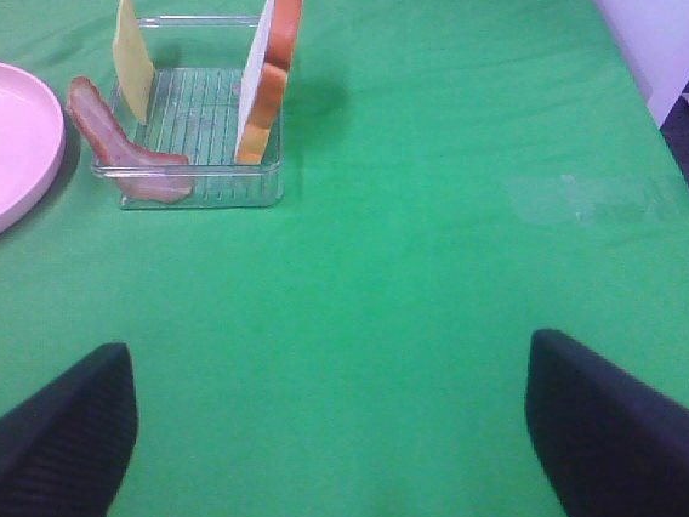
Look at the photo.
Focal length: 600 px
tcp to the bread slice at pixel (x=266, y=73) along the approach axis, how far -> 12.8 inches
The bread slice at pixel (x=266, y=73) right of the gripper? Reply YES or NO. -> NO
